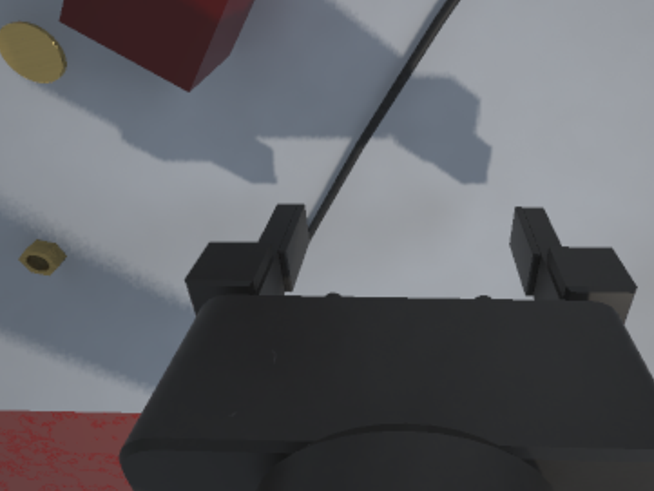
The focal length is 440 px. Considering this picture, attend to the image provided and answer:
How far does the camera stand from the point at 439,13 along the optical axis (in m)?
0.117

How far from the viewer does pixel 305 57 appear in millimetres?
136

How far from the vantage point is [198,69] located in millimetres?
112

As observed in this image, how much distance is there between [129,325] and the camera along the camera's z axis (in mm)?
238

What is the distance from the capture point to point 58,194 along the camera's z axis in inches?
7.44

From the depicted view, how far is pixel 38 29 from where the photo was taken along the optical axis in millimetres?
143

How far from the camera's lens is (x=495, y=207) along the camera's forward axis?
0.161 metres

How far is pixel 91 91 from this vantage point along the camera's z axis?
157 mm
